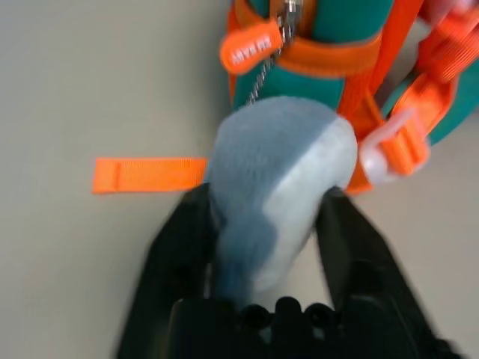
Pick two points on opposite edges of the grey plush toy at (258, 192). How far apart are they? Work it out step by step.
Actual size ~ 7.5 cm
Edges: (216, 255), (318, 103)
Apparent size = sqrt((318 - 216)**2 + (255 - 103)**2) = 183 px
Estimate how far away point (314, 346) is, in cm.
5.8
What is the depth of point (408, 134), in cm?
14.8
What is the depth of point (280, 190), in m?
0.101
